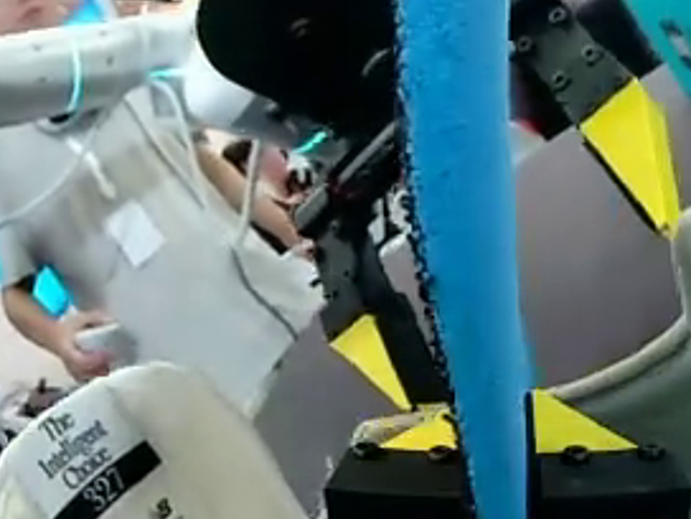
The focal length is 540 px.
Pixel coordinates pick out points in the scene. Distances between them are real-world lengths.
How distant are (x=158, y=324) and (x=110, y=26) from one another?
1.580 ft

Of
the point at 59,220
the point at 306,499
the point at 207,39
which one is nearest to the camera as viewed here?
the point at 207,39

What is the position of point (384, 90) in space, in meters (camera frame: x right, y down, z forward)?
(0.013, -0.062, 0.192)

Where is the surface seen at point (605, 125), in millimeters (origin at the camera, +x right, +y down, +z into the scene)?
(65, -34, 121)

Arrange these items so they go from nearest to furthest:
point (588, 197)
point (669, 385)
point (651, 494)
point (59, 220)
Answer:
point (651, 494)
point (669, 385)
point (588, 197)
point (59, 220)

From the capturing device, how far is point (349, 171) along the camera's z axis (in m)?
0.20

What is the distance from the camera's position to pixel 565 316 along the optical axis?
0.33 metres

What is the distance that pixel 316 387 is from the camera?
59.3 centimetres

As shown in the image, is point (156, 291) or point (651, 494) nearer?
point (651, 494)

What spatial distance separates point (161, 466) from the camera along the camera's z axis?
13.3 cm

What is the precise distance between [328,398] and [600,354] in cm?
32.9

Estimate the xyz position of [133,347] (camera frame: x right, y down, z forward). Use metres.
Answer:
(-0.372, 0.153, 0.865)

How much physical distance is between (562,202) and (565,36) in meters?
0.40

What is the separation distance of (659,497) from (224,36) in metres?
0.17

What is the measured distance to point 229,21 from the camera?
0.525 ft

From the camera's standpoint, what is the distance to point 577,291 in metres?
0.34

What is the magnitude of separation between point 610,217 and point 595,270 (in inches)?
2.98

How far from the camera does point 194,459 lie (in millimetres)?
134

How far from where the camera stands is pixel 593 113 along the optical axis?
0.12 m

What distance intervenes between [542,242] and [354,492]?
426 mm

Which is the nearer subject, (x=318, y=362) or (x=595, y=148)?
(x=595, y=148)

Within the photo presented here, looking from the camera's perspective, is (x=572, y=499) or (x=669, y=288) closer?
(x=572, y=499)

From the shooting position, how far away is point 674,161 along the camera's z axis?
14.96 inches
